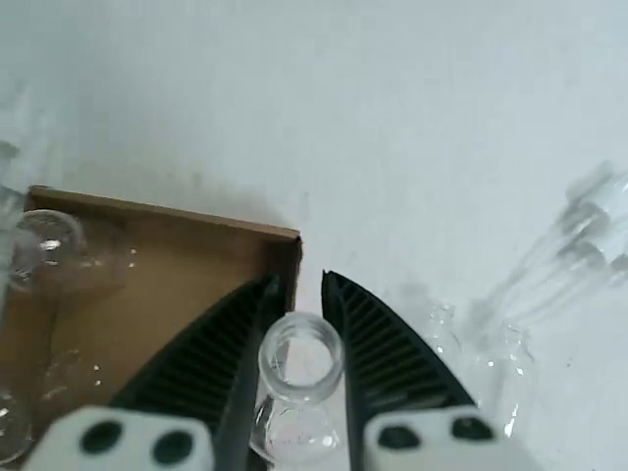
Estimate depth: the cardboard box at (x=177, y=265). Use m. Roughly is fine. 0.29
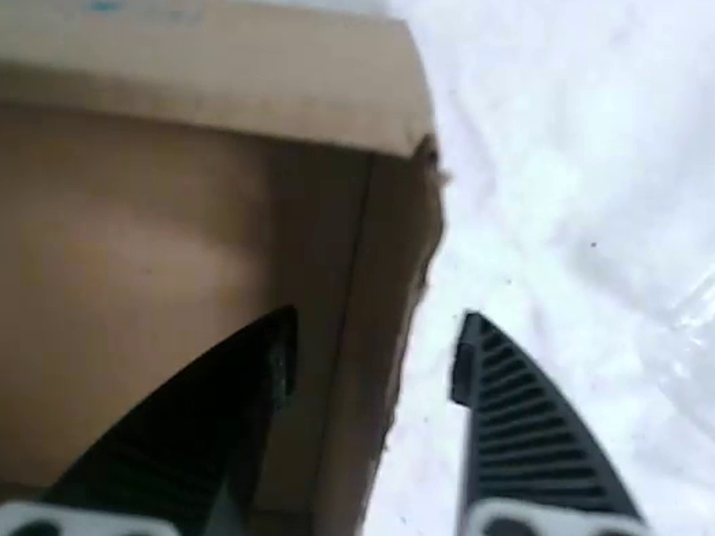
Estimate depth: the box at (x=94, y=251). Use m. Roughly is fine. 0.14
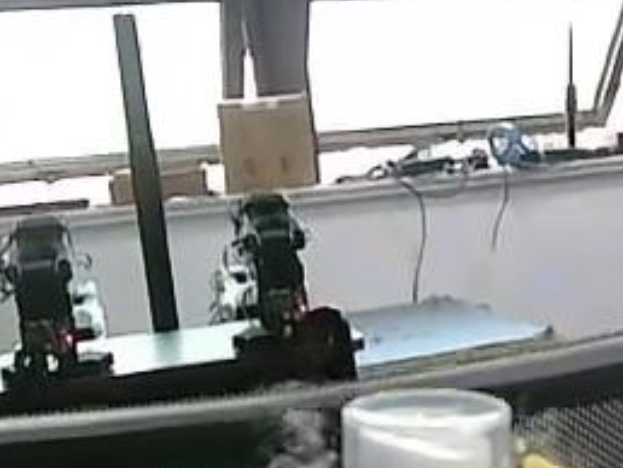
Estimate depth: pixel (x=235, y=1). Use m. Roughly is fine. 1.97
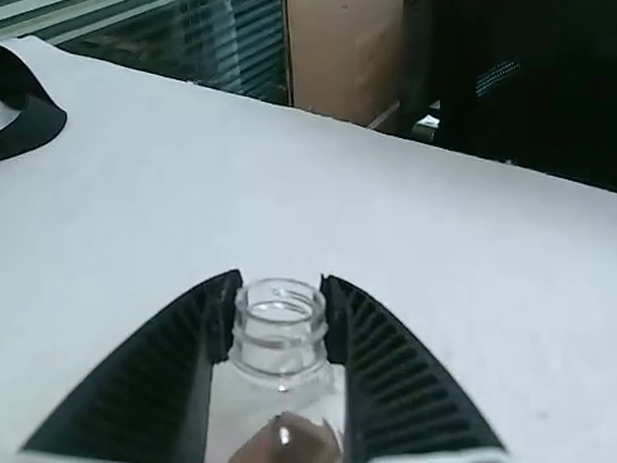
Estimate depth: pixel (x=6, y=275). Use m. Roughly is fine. 0.33
